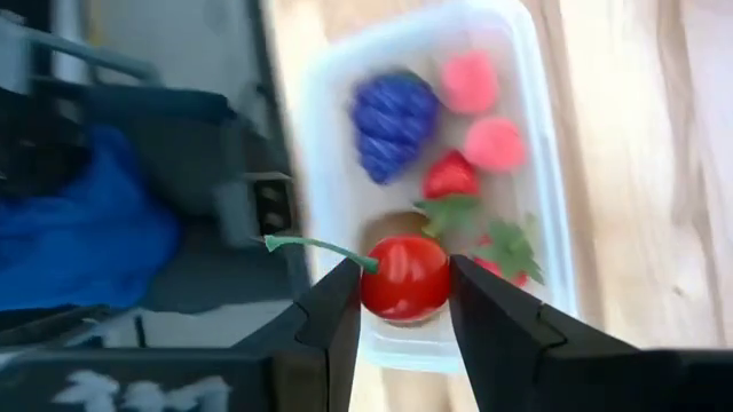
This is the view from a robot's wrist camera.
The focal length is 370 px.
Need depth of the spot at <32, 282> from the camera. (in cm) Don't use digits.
Fifty-seven centimetres.

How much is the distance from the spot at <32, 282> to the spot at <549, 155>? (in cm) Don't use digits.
Seventy-three centimetres.

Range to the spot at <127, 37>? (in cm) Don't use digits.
One hundred fifty-four centimetres.

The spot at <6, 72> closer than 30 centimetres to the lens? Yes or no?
No.

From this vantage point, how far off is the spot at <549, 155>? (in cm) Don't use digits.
Twenty centimetres.

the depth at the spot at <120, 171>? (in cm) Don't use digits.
Sixty-one centimetres.

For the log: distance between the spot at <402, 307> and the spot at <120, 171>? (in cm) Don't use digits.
Sixty-seven centimetres.

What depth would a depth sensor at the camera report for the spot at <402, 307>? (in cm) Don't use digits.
Ten centimetres.

